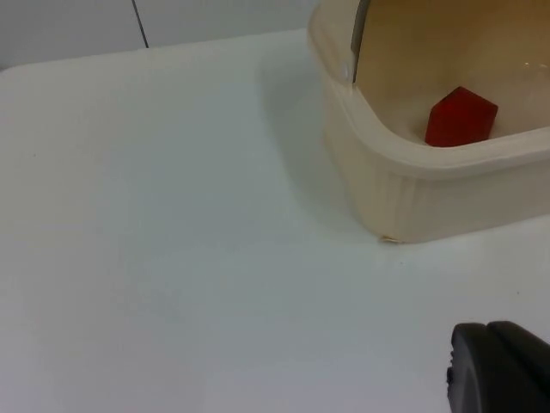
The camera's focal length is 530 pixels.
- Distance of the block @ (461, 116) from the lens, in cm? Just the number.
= 54.7
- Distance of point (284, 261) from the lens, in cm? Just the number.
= 50.5
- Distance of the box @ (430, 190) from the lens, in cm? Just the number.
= 43.9
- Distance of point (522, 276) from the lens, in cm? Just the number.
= 48.3
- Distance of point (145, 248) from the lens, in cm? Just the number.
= 52.3
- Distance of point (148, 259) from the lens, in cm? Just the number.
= 51.4
